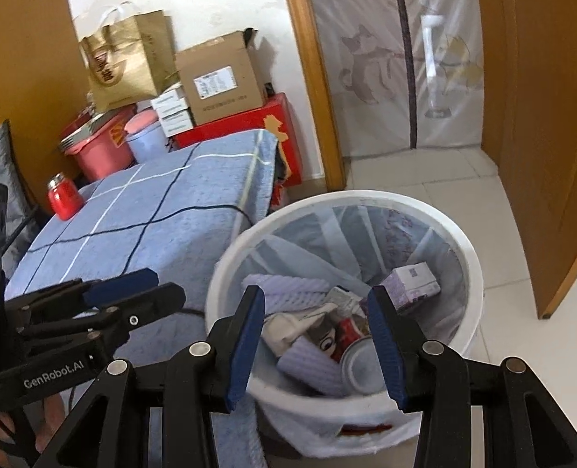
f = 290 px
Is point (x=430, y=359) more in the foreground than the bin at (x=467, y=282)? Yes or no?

yes

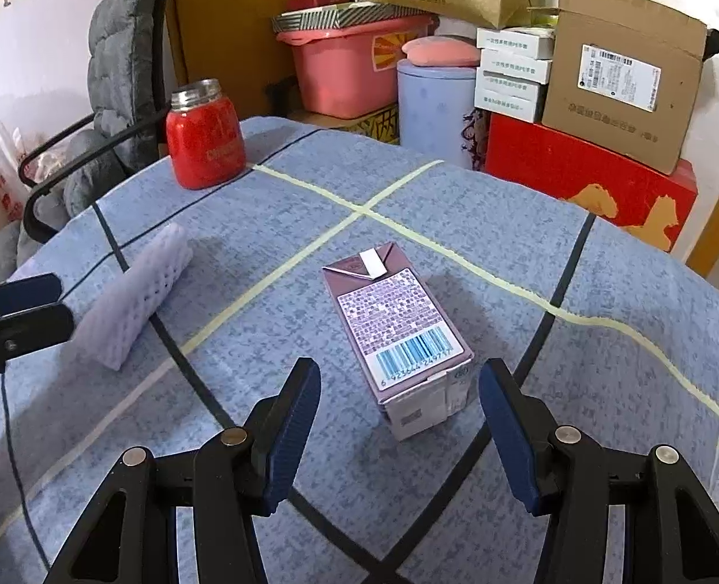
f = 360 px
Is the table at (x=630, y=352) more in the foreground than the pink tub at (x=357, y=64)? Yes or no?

yes

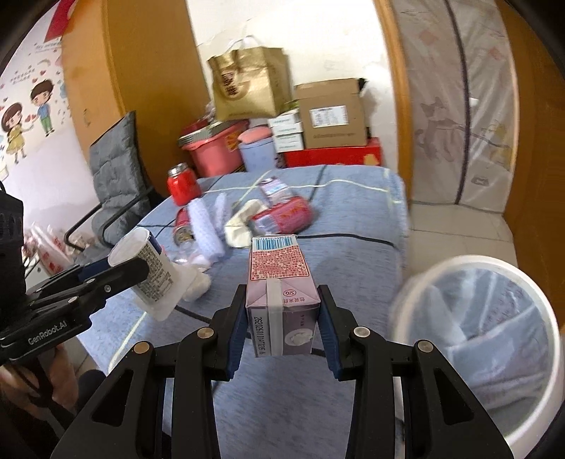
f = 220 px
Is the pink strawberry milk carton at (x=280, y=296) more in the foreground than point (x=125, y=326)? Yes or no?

yes

